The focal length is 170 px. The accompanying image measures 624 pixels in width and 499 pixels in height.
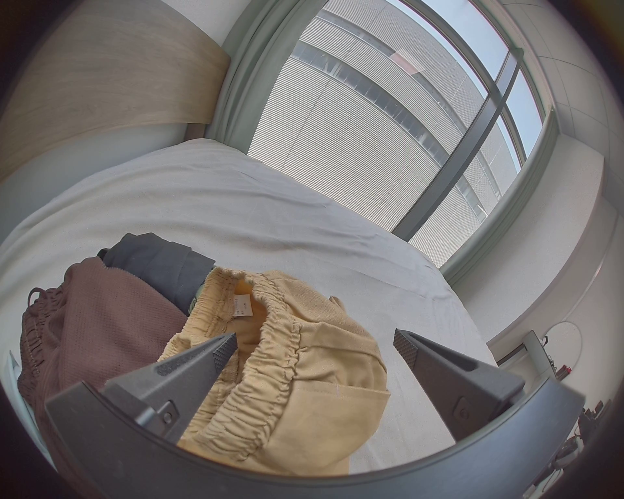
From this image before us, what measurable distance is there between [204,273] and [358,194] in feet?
3.946

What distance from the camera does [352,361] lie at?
0.107 metres

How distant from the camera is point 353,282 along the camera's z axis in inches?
16.95

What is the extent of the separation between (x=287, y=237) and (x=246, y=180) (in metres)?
0.315

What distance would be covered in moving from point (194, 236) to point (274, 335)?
0.272 meters

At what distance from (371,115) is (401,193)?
0.636 meters

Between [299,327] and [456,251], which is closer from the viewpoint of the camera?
[299,327]

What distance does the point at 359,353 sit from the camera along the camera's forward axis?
11.3 centimetres

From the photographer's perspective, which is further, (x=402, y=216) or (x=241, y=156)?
(x=402, y=216)

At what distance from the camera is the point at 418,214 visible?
4.079 ft

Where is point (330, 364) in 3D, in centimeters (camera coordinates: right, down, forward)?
(1.2, 7.6, 9.8)

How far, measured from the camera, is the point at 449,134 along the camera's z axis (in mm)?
916

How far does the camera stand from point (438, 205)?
1.169 meters

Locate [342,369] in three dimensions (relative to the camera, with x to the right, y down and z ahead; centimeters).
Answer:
(2.1, 8.2, 10.0)

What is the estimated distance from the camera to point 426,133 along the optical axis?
0.924 meters

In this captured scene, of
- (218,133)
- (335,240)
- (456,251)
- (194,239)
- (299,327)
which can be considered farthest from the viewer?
(456,251)

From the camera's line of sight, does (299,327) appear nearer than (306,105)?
Yes

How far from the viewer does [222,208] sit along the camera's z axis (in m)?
0.373

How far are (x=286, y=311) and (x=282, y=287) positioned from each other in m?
0.036

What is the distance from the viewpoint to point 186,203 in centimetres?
31.6

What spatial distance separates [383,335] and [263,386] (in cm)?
34.8

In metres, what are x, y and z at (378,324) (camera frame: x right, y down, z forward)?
(0.153, 0.171, 0.354)

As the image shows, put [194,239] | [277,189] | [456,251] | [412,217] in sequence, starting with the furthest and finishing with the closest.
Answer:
[456,251] > [412,217] > [277,189] > [194,239]
